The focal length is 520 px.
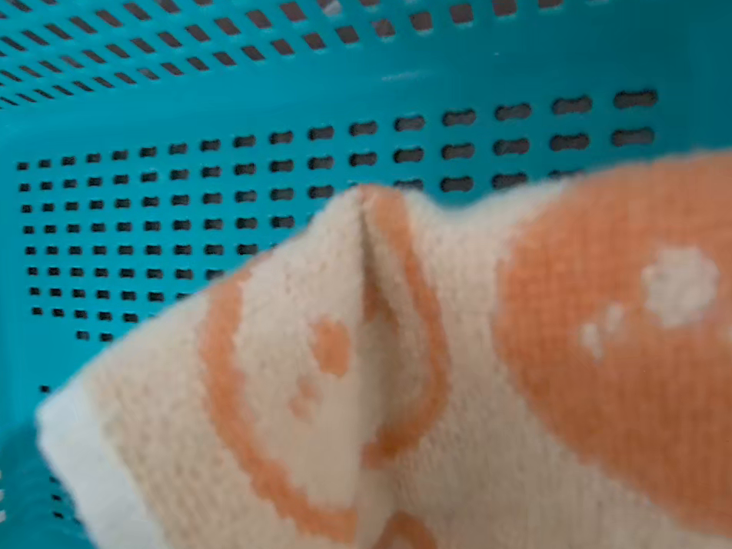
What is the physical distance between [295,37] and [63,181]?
12.9 centimetres

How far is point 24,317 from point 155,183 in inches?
4.03

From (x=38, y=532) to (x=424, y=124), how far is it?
0.259m

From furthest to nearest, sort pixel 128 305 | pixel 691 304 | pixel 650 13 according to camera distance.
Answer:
pixel 128 305 > pixel 650 13 > pixel 691 304

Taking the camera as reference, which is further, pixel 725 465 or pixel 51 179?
pixel 51 179

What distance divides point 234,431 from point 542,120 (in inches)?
5.01

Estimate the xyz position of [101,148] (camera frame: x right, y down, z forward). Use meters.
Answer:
(-0.110, -0.048, 0.212)

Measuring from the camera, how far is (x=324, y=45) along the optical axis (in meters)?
0.164

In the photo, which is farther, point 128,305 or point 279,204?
point 128,305

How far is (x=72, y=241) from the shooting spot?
22.2 centimetres

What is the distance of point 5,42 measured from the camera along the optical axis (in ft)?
0.554

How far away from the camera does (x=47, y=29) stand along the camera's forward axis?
16.2 centimetres

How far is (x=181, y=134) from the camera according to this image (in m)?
0.197

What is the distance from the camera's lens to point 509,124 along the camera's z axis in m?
0.159

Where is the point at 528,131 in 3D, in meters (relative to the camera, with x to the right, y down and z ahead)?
(0.045, -0.036, 0.157)

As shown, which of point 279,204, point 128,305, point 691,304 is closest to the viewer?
point 691,304

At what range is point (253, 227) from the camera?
192 millimetres

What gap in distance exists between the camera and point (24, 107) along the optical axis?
209 mm

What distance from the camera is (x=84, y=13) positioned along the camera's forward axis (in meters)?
0.154

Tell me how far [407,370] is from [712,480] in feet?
0.130

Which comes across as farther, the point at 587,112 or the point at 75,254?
the point at 75,254

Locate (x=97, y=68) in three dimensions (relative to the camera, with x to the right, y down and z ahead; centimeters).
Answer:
(-9.5, -6.6, 18.2)
